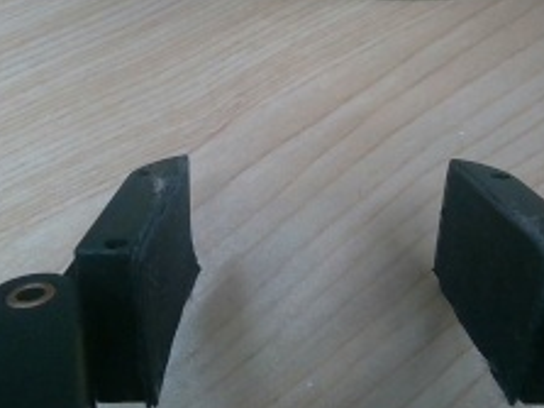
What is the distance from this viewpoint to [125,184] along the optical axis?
89mm

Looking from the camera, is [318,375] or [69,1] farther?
[69,1]

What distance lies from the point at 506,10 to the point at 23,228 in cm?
14.0

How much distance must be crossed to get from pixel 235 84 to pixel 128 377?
89 mm

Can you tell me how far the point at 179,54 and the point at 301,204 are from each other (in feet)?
0.195

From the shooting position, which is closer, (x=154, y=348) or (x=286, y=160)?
(x=154, y=348)

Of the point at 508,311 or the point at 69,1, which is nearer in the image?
the point at 508,311

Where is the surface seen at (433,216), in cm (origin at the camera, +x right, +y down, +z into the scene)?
(3.6, 0.3, 12.0)

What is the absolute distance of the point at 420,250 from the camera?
11.7cm

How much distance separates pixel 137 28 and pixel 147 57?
13mm

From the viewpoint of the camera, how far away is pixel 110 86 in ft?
0.482

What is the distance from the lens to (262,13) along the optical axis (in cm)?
15.4

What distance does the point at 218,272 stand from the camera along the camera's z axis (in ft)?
0.390

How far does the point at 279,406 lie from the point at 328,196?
0.155ft

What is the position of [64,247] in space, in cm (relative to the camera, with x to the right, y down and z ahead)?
(-4.9, 1.0, 12.6)

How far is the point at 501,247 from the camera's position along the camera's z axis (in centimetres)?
7.9

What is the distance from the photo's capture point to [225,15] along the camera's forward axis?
15.5cm

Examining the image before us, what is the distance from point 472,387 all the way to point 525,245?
4.2cm

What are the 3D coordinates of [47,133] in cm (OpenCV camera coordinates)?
(-6.1, -1.9, 14.2)

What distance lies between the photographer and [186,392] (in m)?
0.108

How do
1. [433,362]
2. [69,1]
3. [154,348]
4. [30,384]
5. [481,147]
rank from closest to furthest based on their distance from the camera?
[30,384] < [154,348] < [433,362] < [481,147] < [69,1]

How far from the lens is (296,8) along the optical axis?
153 millimetres

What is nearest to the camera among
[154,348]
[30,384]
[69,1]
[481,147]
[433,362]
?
[30,384]
